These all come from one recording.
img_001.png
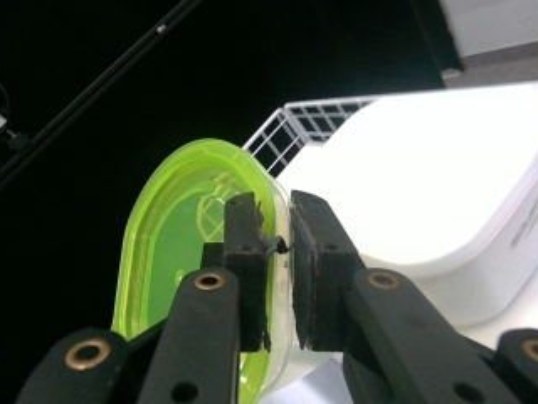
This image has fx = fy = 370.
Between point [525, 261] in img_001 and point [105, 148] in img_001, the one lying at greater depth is point [105, 148] in img_001.
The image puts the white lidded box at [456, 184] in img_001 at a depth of 16.9cm.
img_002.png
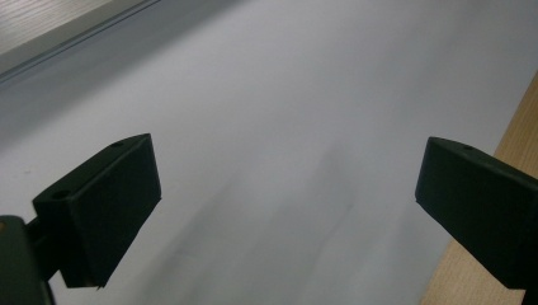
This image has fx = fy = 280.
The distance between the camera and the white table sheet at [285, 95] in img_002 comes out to 16.7cm.
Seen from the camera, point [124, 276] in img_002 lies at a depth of 11.3cm.
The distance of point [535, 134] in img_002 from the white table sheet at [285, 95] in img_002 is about 15.3cm.
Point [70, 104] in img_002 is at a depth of 15.4cm.
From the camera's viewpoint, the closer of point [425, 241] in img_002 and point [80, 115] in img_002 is point [425, 241] in img_002.
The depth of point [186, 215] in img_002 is 12.7cm.
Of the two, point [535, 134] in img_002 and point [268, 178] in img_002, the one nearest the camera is point [268, 178] in img_002.
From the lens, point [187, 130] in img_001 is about 115.7cm away.
